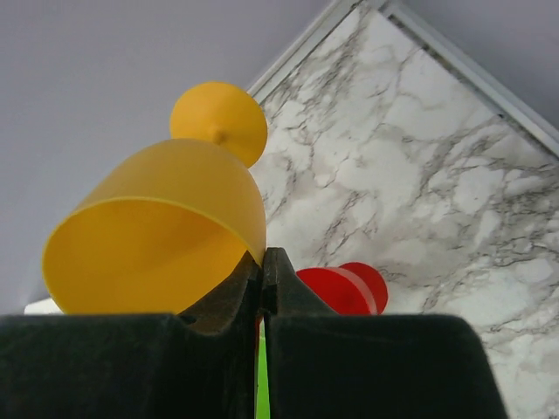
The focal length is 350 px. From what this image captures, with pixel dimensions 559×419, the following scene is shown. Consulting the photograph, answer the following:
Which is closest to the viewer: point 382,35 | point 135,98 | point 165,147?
point 165,147

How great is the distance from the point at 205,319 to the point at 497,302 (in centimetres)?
38.9

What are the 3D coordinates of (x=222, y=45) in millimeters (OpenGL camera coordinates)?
(-71, 200, -414)

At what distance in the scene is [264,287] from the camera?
0.098 m

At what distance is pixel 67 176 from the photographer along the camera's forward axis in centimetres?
42.5

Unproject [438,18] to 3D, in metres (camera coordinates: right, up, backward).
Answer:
(0.187, 0.229, -0.405)

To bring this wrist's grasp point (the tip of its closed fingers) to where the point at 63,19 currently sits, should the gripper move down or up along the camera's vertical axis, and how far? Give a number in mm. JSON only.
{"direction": "up", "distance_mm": 180}

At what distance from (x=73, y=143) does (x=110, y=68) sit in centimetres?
10.3

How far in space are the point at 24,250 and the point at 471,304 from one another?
585mm

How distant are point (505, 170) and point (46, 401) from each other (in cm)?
43.5

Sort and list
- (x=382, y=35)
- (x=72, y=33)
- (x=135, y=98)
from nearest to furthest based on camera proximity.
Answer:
(x=72, y=33) < (x=135, y=98) < (x=382, y=35)

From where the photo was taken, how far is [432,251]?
391mm

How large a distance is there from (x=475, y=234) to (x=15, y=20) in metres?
0.471

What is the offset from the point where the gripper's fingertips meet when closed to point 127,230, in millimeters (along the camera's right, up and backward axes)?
(-65, 9, -12)

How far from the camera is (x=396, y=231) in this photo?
1.338 ft

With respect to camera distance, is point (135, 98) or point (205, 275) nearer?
point (205, 275)

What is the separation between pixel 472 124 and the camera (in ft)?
1.264

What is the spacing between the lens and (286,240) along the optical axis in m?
0.459

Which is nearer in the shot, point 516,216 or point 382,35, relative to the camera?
point 516,216

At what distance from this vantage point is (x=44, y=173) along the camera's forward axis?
0.400 m

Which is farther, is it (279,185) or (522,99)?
(279,185)

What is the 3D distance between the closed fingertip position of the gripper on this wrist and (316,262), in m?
0.301

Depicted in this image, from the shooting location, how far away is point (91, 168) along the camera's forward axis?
441 mm

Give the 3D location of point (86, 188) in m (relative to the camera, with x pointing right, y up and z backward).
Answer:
(-0.264, 0.031, -0.463)

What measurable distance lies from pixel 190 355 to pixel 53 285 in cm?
11.8

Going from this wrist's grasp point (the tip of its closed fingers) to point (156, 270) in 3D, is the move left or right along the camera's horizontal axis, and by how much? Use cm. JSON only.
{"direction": "left", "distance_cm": 5.4}

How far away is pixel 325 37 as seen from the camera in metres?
0.460
